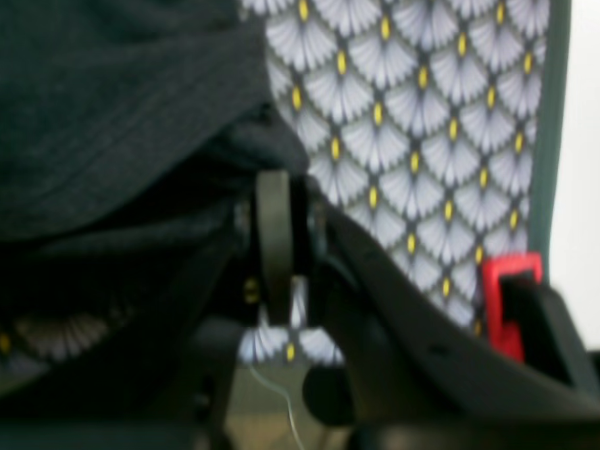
How far back from the lens is the spot at pixel column 225, row 243? No need to be exact.
Around 4 inches.
How far from the spot at pixel column 142, row 289 is the spot at pixel column 337, row 171? No need to be exact.
Around 4 inches.
Estimate the camera's range to the spot at pixel column 503, row 405. No need to be exact.
Around 2 inches.
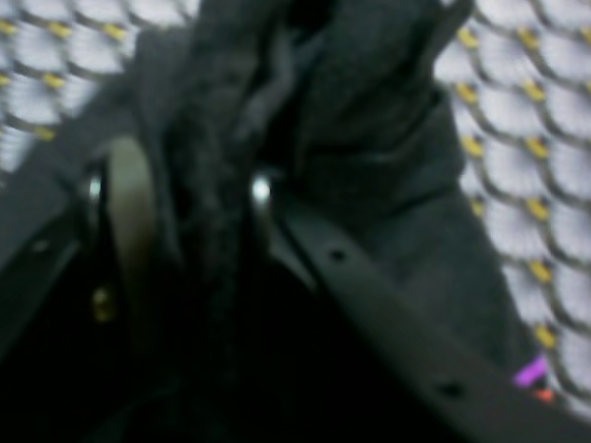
How far back from the lens is the spot at pixel column 535, row 82? No need to be exact.
Around 10 inches.
How far from the spot at pixel column 567, row 311 is the spot at pixel column 13, row 52? No need to be exact.
Around 11 inches.
Estimate the camera's range to the spot at pixel column 567, row 311. No need to be exact.
Around 10 inches.
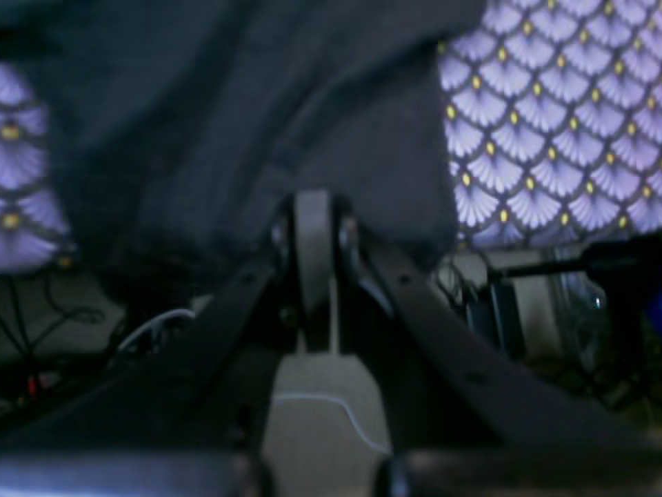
How far back from the lens is the spot at pixel column 597, row 163? No need to be exact.
Around 9 inches.
How far from the spot at pixel column 224, row 41 is the spot at pixel column 484, row 108? No need to be exact.
Around 6 inches.
Estimate the camera's range to the spot at pixel column 224, row 41. No need to be exact.
Around 7 inches.
